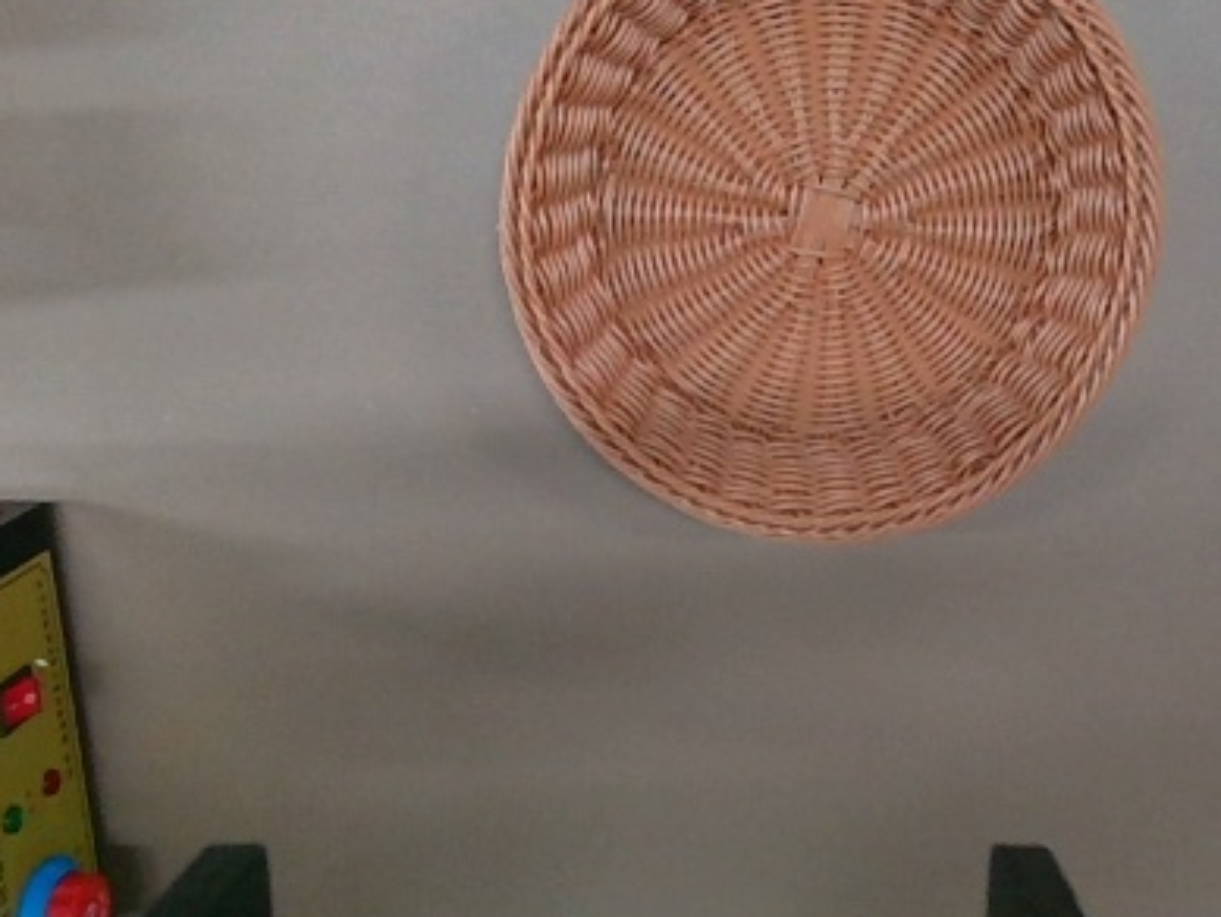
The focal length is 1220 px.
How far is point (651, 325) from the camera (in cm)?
59.4
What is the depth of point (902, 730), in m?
0.664
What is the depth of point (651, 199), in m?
0.580
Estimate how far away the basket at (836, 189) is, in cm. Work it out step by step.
Real span ≈ 28.7 cm
Edges: (506, 204), (1156, 204)
Span in pixels = 1156 - 506 = 650 px
Depth = focal length * real span / span in pixels = 1220 * 28.7 / 650 = 53.9 cm
